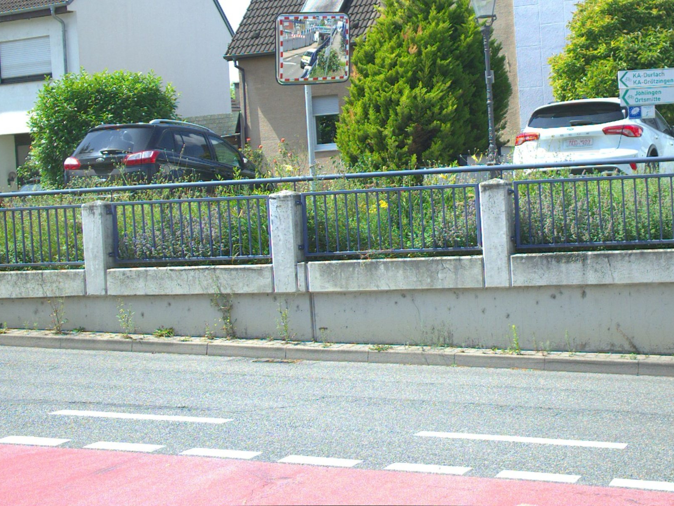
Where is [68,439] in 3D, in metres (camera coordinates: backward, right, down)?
(-9.92, -1.84, 1.27)

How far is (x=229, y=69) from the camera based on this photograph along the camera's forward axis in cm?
5166

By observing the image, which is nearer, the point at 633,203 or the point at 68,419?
the point at 68,419

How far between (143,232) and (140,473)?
31.4 feet

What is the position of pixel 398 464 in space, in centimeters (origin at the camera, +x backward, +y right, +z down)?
(-923, 39, 134)

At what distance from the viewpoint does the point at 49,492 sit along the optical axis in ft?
26.5

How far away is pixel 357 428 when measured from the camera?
35.5 ft

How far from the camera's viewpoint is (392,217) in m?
16.9

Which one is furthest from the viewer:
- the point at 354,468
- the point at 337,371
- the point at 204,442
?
the point at 337,371

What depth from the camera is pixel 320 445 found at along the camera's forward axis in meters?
9.87

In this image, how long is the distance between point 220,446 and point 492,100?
24.5 m

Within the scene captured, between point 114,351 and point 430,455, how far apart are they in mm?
7981

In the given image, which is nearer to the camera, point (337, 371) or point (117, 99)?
point (337, 371)

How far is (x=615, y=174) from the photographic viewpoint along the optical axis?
16.8m

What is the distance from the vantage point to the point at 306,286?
16.9 m

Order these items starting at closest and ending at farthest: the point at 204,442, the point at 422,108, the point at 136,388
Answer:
the point at 204,442
the point at 136,388
the point at 422,108

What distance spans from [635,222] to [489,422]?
5275mm

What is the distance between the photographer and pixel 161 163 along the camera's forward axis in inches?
834

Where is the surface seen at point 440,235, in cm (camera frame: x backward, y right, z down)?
(-1660, 119, -20)

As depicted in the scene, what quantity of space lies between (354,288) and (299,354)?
1.01 metres

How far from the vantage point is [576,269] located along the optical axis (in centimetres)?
1576

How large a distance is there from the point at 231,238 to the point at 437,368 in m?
3.41

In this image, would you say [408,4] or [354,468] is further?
[408,4]
